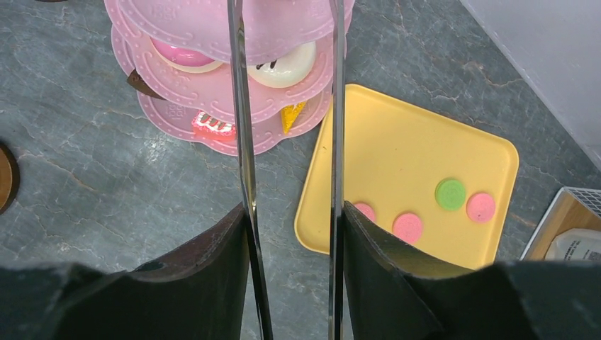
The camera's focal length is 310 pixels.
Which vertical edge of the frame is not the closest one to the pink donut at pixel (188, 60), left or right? Right.
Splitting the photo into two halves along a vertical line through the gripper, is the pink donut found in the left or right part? Left.
